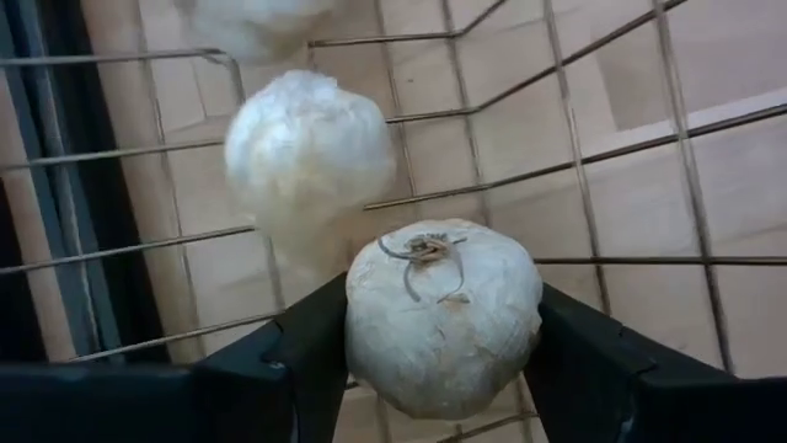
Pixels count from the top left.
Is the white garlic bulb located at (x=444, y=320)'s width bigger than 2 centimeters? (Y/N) Y
